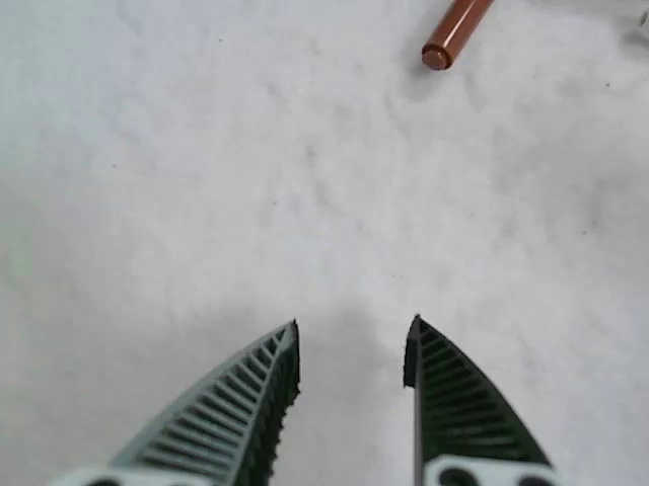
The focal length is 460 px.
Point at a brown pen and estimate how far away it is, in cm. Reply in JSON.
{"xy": [454, 29], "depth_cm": 15.2}
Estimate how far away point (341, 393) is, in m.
0.14
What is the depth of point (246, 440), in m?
0.08
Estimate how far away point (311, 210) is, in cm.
15.4
